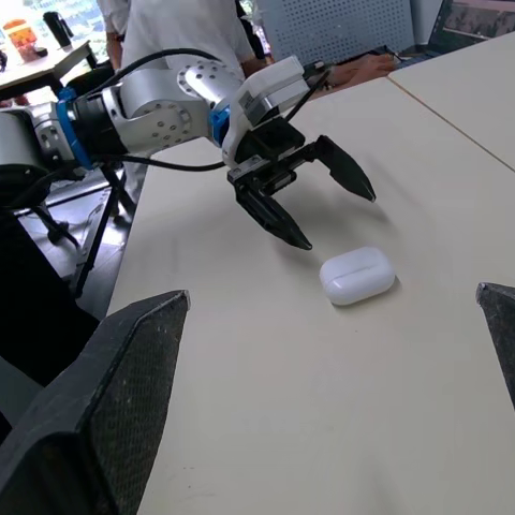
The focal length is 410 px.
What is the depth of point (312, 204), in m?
0.425
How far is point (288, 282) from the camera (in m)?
0.346
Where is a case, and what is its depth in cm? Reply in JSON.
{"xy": [357, 276], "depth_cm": 30.6}
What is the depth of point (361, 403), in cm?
24.5
